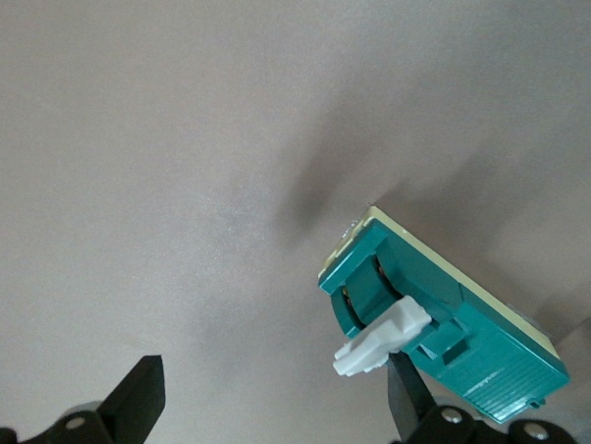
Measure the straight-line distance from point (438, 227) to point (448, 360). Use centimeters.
6.3
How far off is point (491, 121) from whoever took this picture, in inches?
6.5
